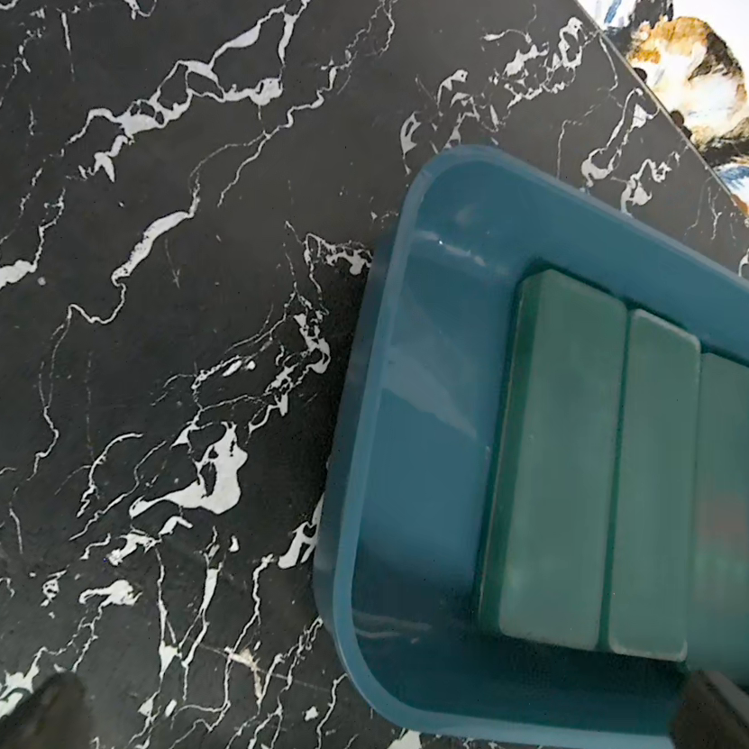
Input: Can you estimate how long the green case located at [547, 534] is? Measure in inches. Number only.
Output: 7.6
